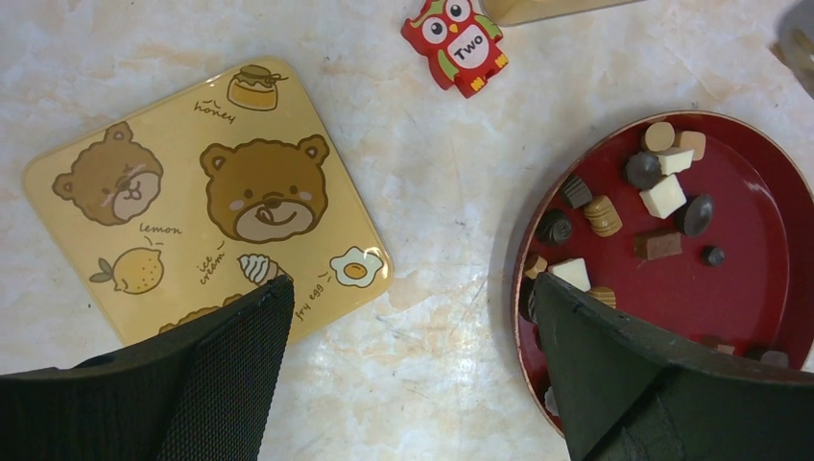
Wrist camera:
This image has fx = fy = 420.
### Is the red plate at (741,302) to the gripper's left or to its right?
right

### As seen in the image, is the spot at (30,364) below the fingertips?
yes

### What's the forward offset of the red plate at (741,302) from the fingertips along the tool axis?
11.5 cm

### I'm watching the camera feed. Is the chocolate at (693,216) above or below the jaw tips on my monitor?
above

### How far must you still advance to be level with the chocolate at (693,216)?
14.7 cm

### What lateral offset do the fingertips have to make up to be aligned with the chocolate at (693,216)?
23.1 cm to the right

